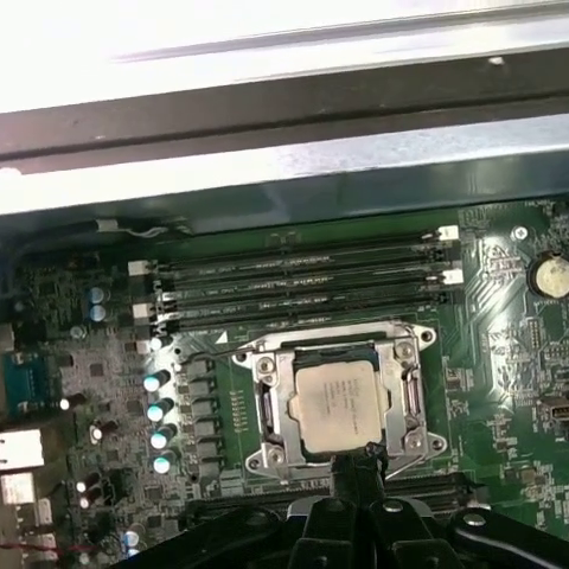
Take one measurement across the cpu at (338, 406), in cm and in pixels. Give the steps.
Physical size ~ 4.6 cm
Edges: (290, 411), (382, 402)
Size in pixels = sqrt((382 - 290)**2 + (411 - 402)**2) = 92 px
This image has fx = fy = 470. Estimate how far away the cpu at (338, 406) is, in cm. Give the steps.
Distance = focal length * physical size / size in pixels = 470 * 4.6 / 92 = 23.5 cm
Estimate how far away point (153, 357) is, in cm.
24.1
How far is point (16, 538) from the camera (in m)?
0.23
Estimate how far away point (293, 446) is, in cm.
23.4
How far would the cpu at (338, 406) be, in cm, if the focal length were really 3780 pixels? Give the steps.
Distance = focal length * physical size / size in pixels = 3780 * 4.6 / 92 = 189.0 cm
